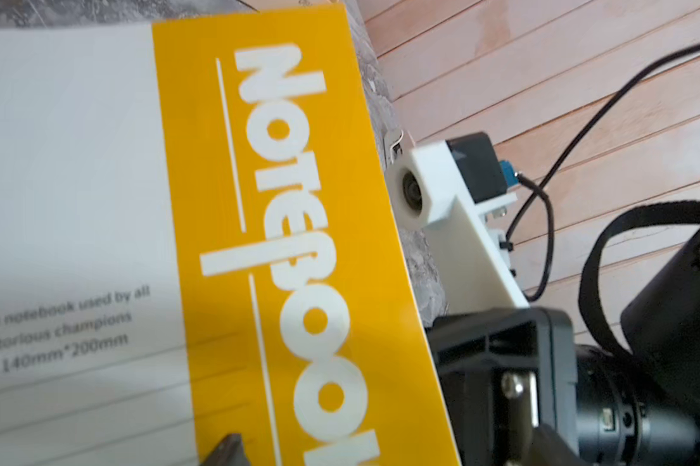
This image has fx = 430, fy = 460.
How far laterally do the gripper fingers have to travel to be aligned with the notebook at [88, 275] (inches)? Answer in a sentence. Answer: The side offset from the fingertips to the notebook at [88, 275] works out to 3 in left.
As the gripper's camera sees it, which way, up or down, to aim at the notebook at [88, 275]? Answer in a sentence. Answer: In image space, the end effector points at the notebook at [88, 275] after moving up.
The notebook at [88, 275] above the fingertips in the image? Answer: Yes.
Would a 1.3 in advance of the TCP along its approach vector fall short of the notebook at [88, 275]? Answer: No.
